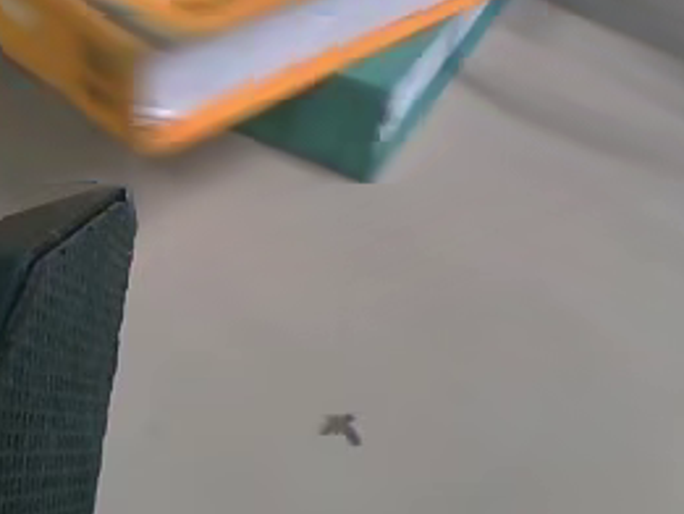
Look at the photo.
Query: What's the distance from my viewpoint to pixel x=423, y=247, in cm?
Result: 27.1 cm
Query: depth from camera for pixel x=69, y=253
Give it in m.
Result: 0.085 m
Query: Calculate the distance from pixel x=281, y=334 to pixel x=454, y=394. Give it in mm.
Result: 41 mm
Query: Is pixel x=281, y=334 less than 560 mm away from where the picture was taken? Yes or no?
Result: yes
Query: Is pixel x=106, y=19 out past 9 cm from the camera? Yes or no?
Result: yes
